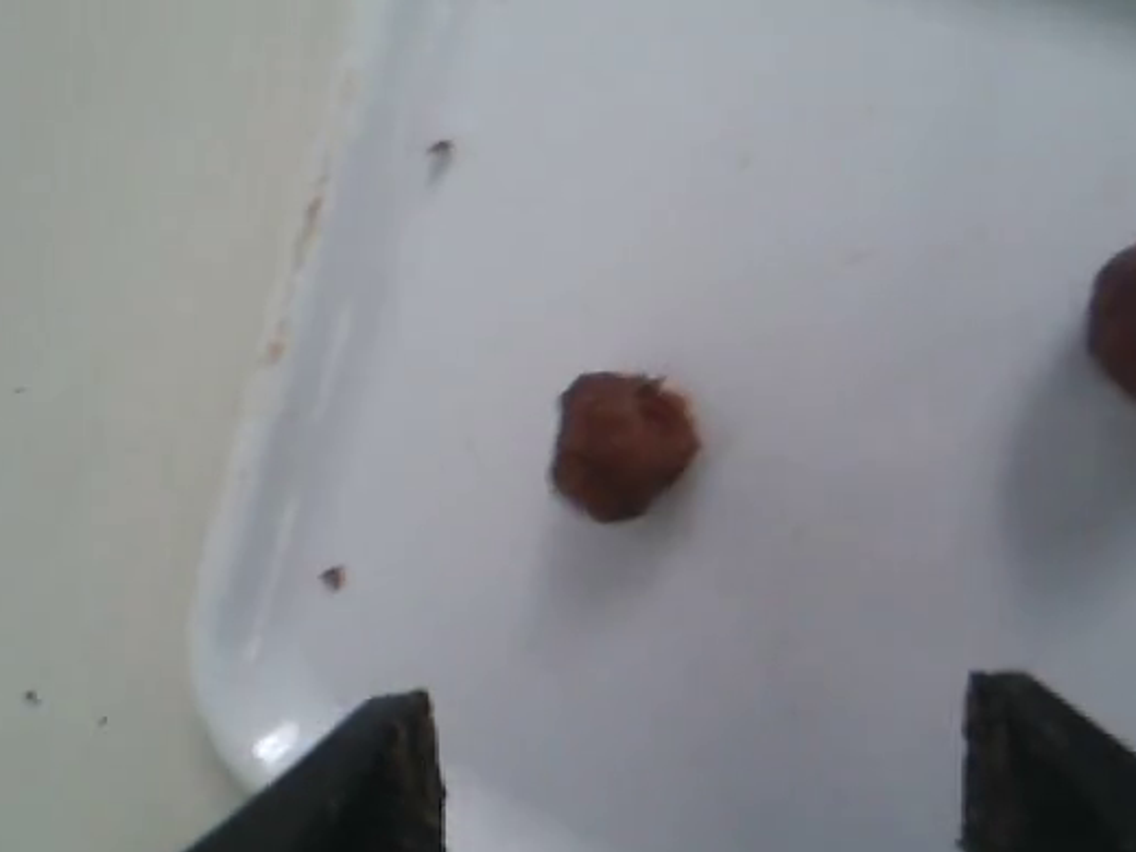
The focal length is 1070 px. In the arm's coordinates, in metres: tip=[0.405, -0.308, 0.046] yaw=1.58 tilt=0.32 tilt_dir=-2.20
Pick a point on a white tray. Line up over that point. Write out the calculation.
White tray: pixel (837, 217)
Where the gripper would land: (792, 599)
Gap right in the picture ≈ 0.006 m
Gap up in the picture ≈ 0.064 m
Picture right, in the arm's axes = (cos(yaw), sin(yaw)) = (cos(1.58), sin(1.58)) = (-0.009, 1.000)
Picture up, in the arm's axes = (-sin(yaw), cos(yaw)) = (-1.000, -0.009)
Move = gap right · picture right + gap up · picture up = 0.006 · (-0.009, 1.000) + 0.064 · (-1.000, -0.009) = (-0.064, 0.005) m
New position = tip + move = (0.405, -0.308) + (-0.064, 0.005) = (0.341, -0.303) m
Distance to move = √((-0.064)² + 0.005²) = 0.064 m
Lined up already (within 0.02 m)? 0.064 ≥ 0.02, so no
